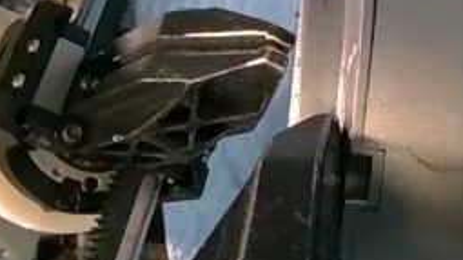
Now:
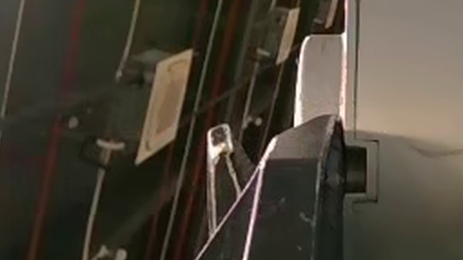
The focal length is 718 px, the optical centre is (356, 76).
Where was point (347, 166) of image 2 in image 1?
on the gripper
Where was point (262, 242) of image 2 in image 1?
on the gripper
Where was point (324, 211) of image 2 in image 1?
on the gripper
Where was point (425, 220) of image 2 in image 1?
moved
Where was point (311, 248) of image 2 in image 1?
on the gripper
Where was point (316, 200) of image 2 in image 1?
on the gripper
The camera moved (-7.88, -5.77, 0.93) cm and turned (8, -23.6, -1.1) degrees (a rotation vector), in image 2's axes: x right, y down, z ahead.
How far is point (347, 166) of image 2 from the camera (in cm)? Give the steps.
Match in image 1: it moves with the camera, so can't triangulate
Depth ≈ 9.0 cm
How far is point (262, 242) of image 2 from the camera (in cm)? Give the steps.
Match in image 1: it moves with the camera, so can't triangulate
Depth ≈ 6.9 cm
